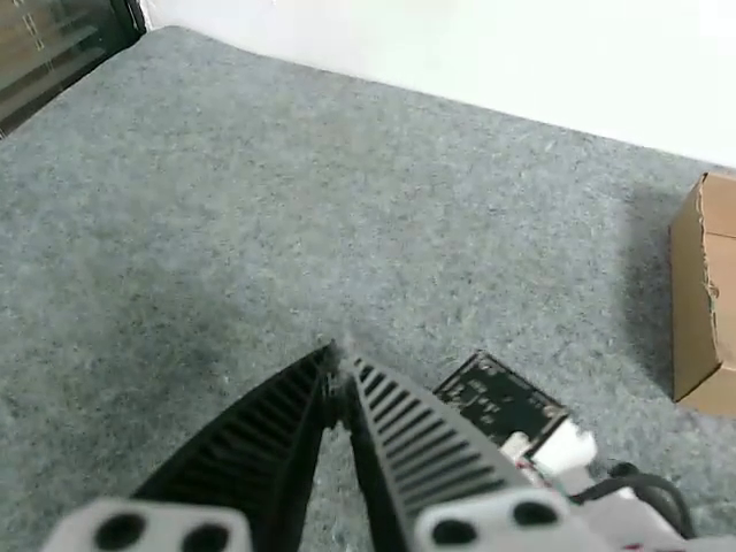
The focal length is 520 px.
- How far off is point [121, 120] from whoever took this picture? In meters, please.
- It's roughly 0.456m from the lens.
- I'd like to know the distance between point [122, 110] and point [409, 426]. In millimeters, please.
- Around 462mm.
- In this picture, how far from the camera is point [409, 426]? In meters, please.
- Around 0.102m.
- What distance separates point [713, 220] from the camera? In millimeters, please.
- About 360mm.
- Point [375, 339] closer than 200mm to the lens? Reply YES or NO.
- NO
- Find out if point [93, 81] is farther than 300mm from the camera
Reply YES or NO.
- YES
